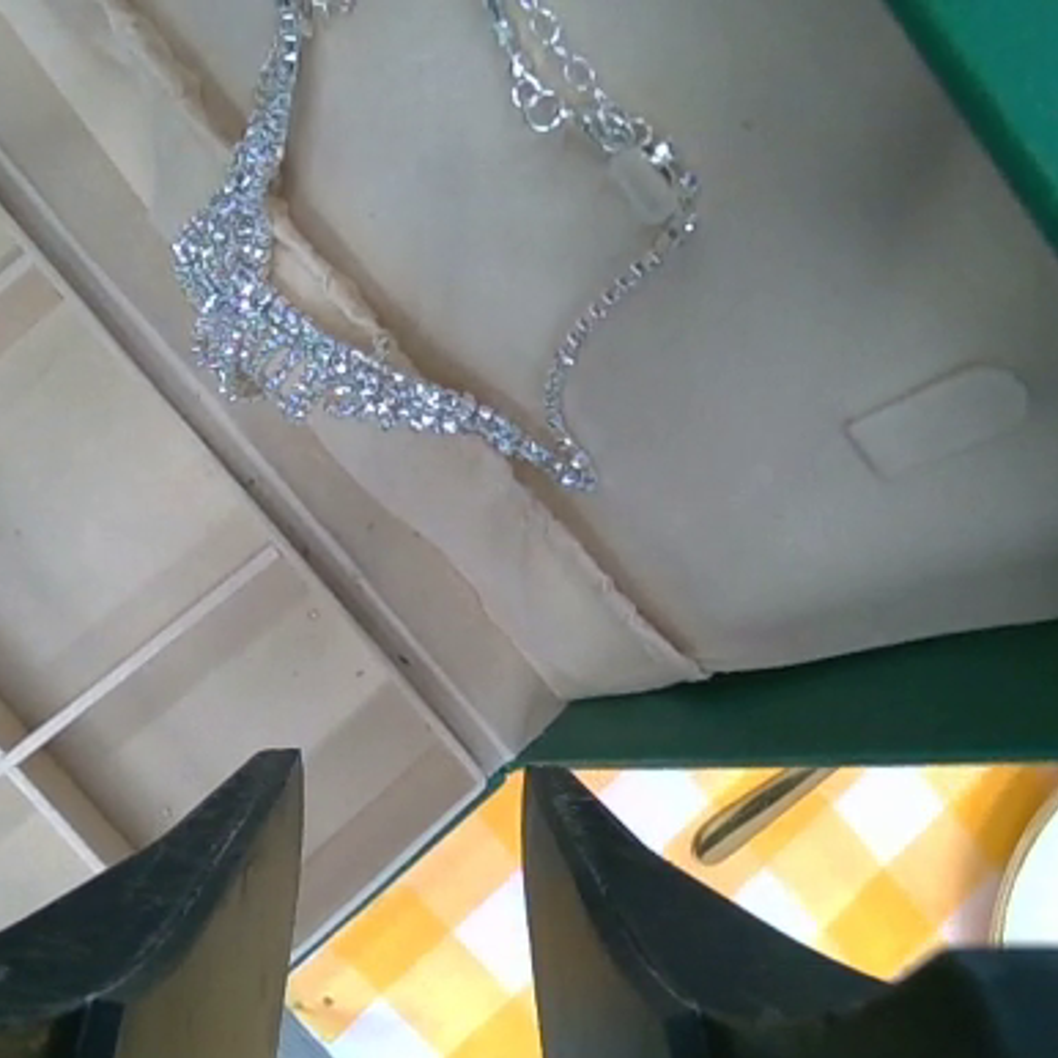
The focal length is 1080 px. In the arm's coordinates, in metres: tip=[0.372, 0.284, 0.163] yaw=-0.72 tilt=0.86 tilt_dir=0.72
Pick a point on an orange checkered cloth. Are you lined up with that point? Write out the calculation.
Orange checkered cloth: pixel (881, 864)
Spot straight below the gripper: (334, 713)
Offset right in the picture ≈ 0.160 m
Offset up in the picture ≈ -0.044 m
Picture right, in the arm's axes = (cos(yaw), sin(yaw)) = (cos(-0.72), sin(-0.72)) = (0.752, -0.659)
Picture up, in the arm's axes = (-sin(yaw), cos(yaw)) = (0.659, 0.752)
Move = offset right · picture right + offset up · picture up = 0.160 · (0.752, -0.659) + (-0.044) · (0.659, 0.752) = (0.091, -0.139) m
Target = tip + move = (0.372, 0.284) + (0.091, -0.139) = (0.463, 0.145) m
Distance to move = √(0.091² + (-0.139)²) = 0.166 m
Lined up (within 0.02 m)? 0.166 ≥ 0.02, so no
